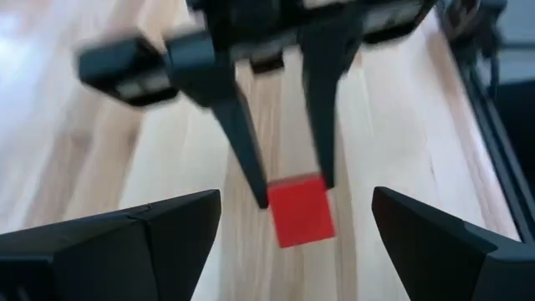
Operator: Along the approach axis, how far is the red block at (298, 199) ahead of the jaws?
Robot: 2.1 centimetres ahead.
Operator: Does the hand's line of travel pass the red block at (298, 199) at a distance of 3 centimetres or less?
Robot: Yes.
